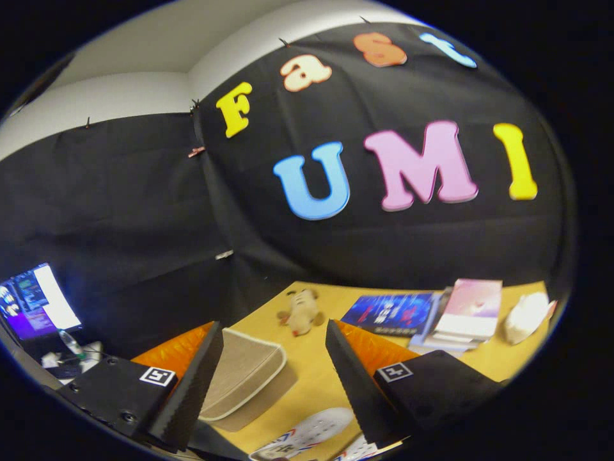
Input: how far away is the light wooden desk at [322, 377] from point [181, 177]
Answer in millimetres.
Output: 1271 millimetres
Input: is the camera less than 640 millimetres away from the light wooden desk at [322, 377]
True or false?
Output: true
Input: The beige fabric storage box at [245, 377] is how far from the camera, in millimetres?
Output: 282 millimetres
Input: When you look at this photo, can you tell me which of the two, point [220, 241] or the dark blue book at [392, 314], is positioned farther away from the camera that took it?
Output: point [220, 241]
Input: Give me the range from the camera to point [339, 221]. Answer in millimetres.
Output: 844 millimetres
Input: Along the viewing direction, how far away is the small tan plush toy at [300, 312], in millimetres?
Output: 629 millimetres
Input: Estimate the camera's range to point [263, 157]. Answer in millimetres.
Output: 953 millimetres
